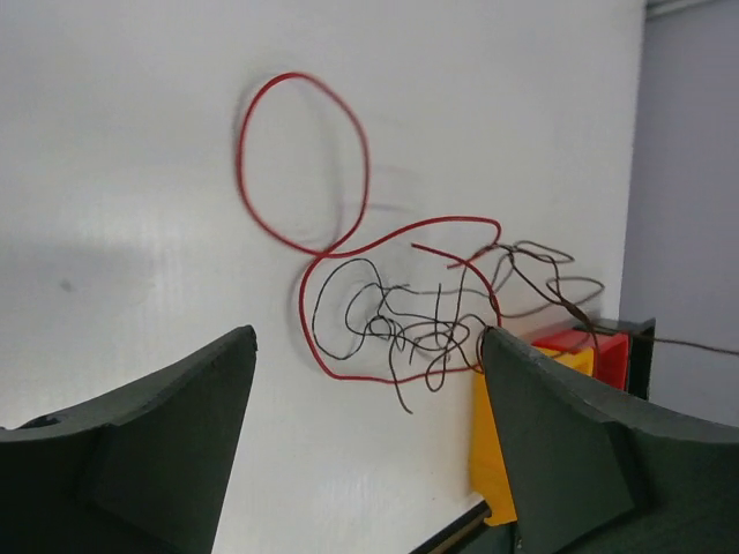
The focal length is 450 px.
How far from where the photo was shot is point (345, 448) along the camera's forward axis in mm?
353

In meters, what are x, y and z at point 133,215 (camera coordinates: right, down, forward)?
(-0.123, -0.036, 0.232)

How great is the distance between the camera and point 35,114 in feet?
0.655

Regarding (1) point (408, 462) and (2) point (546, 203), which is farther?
(2) point (546, 203)

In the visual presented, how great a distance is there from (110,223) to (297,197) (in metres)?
0.114

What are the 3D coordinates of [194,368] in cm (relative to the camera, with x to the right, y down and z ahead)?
(-4.1, 1.9, 10.3)

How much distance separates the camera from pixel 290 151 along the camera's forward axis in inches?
11.53

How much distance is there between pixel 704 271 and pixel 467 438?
0.549 metres

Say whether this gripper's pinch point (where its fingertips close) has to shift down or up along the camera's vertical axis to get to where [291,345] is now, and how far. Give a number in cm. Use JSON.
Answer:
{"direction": "down", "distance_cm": 2.5}

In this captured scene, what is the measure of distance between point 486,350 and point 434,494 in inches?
13.87

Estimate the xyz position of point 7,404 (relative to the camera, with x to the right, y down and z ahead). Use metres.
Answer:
(-0.165, 0.054, 0.202)

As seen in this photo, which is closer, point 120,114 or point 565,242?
point 120,114

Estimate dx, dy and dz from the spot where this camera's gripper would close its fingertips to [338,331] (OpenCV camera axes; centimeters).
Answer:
(-2.3, 1.8, 18.7)

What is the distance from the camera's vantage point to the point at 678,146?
0.748m

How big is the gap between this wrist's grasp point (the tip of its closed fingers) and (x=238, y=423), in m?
0.047

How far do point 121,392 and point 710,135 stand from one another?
0.901m

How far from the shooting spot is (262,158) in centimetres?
27.9

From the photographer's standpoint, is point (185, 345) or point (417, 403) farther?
point (417, 403)

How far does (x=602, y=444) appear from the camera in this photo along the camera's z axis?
72 millimetres

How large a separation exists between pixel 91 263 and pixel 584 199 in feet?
1.990

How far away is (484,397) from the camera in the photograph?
0.468 meters

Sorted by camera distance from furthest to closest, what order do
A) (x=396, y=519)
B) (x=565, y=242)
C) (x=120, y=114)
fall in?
1. (x=565, y=242)
2. (x=396, y=519)
3. (x=120, y=114)

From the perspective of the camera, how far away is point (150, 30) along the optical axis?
0.229m

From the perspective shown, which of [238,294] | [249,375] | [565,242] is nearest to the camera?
[249,375]

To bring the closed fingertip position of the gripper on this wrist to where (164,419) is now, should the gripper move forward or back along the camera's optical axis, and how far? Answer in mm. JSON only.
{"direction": "back", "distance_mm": 64}

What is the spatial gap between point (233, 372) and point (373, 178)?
24.7 cm

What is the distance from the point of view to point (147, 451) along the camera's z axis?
0.079 m
